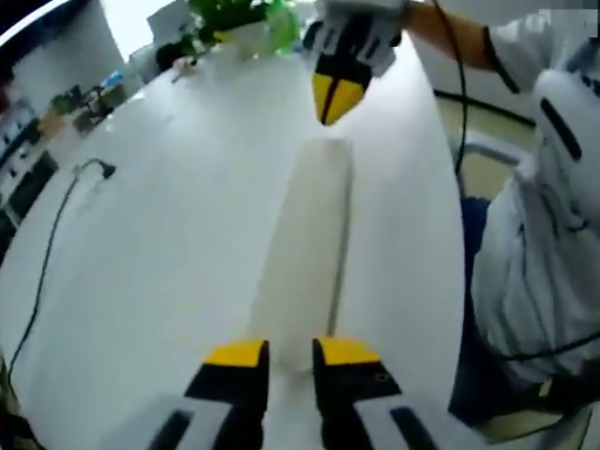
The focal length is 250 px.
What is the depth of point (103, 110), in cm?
198.8
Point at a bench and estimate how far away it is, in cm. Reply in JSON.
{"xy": [169, 281], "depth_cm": 22.5}
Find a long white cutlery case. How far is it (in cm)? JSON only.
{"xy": [309, 246], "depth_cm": 22.0}
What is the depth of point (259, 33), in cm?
62.0
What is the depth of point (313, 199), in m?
0.25
